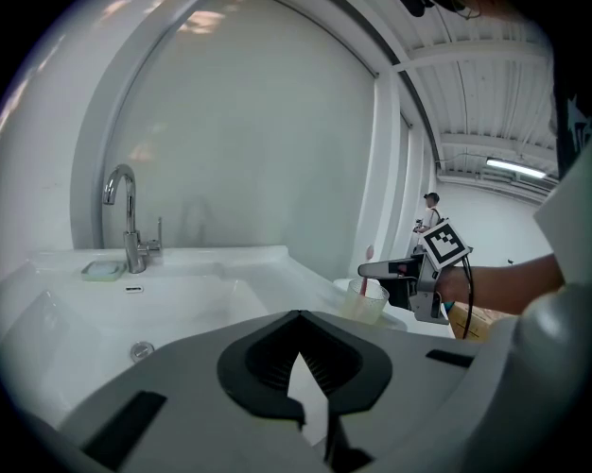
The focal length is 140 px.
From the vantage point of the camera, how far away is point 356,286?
0.26 metres

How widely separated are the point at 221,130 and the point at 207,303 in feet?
2.05

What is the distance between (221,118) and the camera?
0.44 metres

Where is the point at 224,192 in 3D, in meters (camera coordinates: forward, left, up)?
(0.534, 0.291, 0.181)

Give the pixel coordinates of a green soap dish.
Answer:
[102, 271]

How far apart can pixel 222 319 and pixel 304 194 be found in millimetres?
679

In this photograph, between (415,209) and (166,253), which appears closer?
(166,253)

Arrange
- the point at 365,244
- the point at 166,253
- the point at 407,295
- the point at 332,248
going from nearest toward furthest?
the point at 407,295, the point at 166,253, the point at 332,248, the point at 365,244

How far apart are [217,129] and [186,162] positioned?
0.18m

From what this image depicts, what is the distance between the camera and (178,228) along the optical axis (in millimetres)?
459

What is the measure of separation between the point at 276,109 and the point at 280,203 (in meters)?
0.47

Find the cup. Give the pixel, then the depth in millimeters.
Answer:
(364, 301), 218 millimeters

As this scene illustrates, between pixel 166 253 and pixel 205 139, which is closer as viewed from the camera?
pixel 166 253

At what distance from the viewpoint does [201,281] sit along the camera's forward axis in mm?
331

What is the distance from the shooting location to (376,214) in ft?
3.45

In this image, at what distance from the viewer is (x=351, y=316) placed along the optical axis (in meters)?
0.23

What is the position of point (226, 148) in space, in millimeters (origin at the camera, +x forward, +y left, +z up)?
(491, 281, 356)

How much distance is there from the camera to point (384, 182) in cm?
99.8

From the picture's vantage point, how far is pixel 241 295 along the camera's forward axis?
1.181 feet
